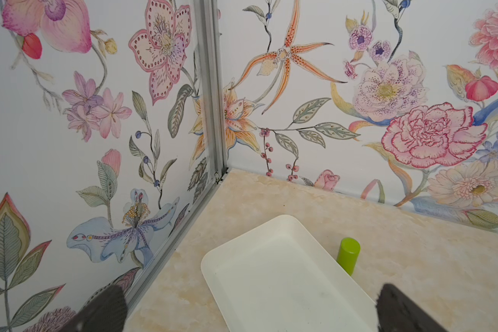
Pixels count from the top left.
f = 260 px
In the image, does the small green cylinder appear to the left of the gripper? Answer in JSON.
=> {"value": false}
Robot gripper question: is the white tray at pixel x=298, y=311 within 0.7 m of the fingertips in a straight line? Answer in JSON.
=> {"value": true}
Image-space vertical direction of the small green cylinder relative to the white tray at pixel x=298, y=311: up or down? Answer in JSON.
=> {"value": "up"}
